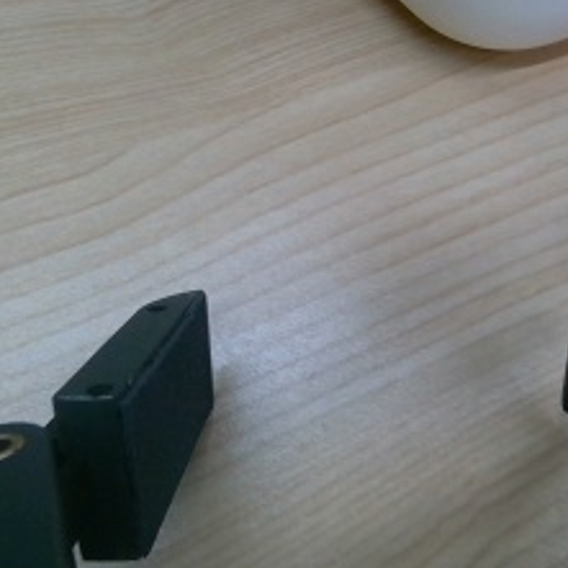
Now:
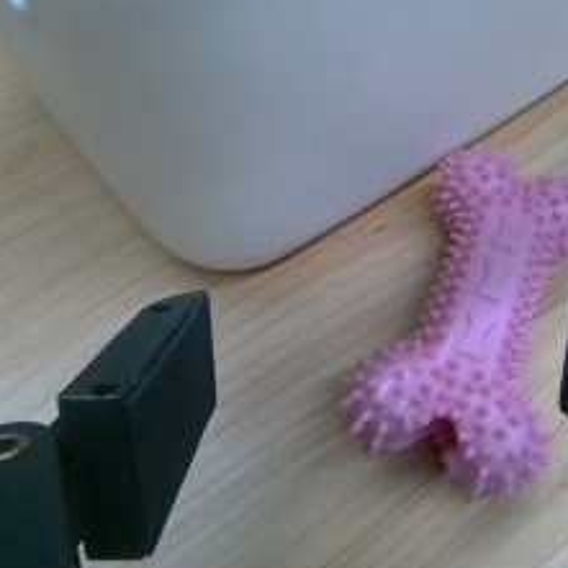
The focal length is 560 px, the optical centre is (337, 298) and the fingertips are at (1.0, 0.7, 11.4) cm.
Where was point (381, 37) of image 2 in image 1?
out of view
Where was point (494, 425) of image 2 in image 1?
out of view
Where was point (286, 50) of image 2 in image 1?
out of view
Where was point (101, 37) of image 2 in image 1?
out of view
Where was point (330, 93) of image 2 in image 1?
out of view
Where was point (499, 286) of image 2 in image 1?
out of view
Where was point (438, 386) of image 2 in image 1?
out of view
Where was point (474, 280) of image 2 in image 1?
out of view
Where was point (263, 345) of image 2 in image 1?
[522, 145]
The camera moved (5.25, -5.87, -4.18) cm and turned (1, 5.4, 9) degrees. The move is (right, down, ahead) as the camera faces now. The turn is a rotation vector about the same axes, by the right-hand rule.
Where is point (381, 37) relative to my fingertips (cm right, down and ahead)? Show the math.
In image 1: out of view, so can't triangulate
Estimated depth ≈ 14.0 cm
Right of the camera = (x − centre x) × depth / focal length = (381 − 337) × 14.0 / 560 = 1.1 cm
Down from the camera = (y − centre y) × depth / focal length = (37 − 298) × 14.0 / 560 = -6.5 cm
Offset = (right, down, depth) − fingertips = (1.1, -6.5, 14.0) − (1.0, 0.7, 11.4) = (0.1, -7.2, 2.6) cm
Between the fingers? no
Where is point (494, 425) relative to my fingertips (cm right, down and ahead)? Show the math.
In image 1: out of view, so can't triangulate
Estimated depth ≈ 15.2 cm
Right of the camera = (x − centre x) × depth / focal length = (494 − 337) × 15.2 / 560 = 4.3 cm
Down from the camera = (y − centre y) × depth / focal length = (425 − 298) × 15.2 / 560 = 3.4 cm
Offset = (right, down, depth) − fingertips = (4.3, 3.4, 15.2) − (1.0, 0.7, 11.4) = (3.3, 2.7, 3.8) cm
Between the fingers? no
